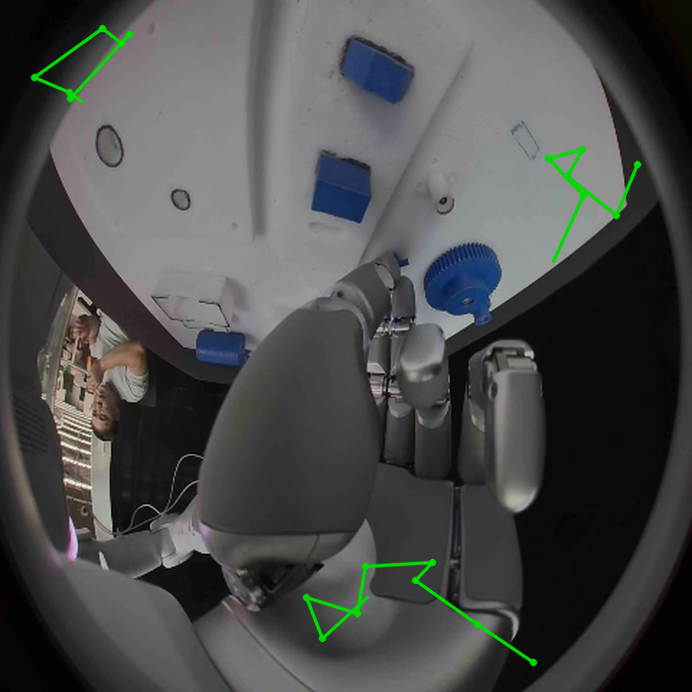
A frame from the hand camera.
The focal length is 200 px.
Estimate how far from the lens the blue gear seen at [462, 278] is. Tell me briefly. It's roughly 123 mm from the lens.
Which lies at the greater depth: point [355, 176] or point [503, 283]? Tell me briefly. Point [503, 283] lies farther out.
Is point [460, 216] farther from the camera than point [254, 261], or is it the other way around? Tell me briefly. My answer is point [254, 261].
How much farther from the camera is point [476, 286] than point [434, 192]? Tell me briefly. The gap is 44 mm.
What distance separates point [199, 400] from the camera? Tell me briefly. Close to 1240 mm.
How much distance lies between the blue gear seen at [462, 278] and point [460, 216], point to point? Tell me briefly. Straight line: 38 mm.
